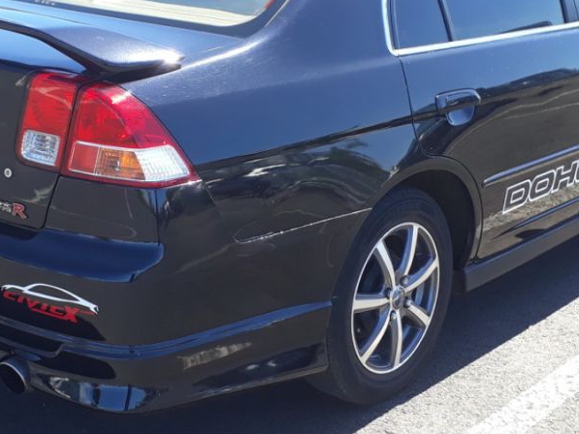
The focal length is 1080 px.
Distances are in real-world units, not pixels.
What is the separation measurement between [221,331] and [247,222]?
30 cm

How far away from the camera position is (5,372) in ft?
9.40

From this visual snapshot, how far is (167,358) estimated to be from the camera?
2.81 m

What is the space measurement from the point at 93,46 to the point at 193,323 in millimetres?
758

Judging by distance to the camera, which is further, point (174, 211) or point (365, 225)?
point (365, 225)

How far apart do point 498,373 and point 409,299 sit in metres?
0.50

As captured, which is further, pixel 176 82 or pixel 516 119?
pixel 516 119

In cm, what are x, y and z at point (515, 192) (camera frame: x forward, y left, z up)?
(393, -81, 9)

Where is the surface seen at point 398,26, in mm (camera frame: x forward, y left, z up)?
(3401, -342, 600)

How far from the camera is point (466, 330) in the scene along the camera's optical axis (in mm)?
4219

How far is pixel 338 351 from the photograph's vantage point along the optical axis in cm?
333

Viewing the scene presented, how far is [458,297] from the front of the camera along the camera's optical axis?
4.54 meters

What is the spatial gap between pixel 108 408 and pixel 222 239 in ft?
1.71

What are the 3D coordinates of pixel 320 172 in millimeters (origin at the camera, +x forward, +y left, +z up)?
(3064, -87, 125)

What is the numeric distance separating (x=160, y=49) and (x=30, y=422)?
1.34 m

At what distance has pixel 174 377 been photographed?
284cm

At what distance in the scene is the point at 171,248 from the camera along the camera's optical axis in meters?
2.73

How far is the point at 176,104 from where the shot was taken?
2.77 meters

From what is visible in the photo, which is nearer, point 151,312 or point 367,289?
point 151,312

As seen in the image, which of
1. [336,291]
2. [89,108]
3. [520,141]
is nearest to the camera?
[89,108]

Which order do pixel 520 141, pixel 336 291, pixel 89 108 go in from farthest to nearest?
1. pixel 520 141
2. pixel 336 291
3. pixel 89 108

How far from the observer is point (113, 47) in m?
2.74

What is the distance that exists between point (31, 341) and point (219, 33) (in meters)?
1.00
